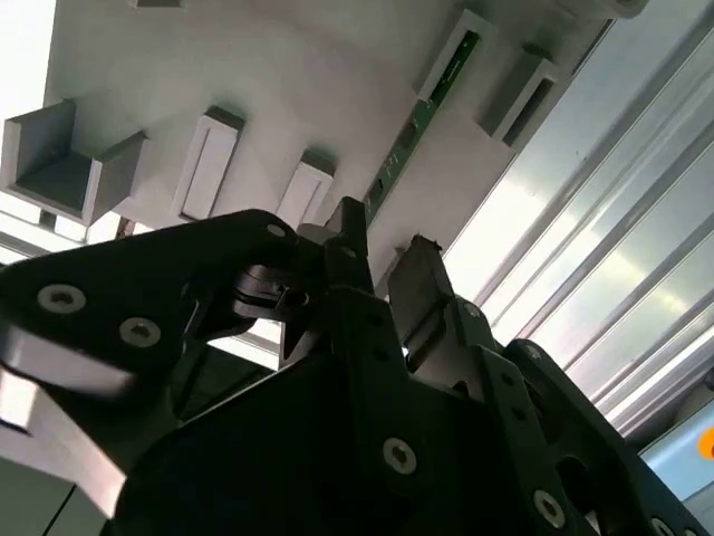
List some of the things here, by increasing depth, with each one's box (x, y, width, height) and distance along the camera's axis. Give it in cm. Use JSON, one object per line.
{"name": "gray open box", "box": [479, 49, 89, 102], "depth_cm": 17.9}
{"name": "gray open box", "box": [0, 100, 145, 126], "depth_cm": 19.5}

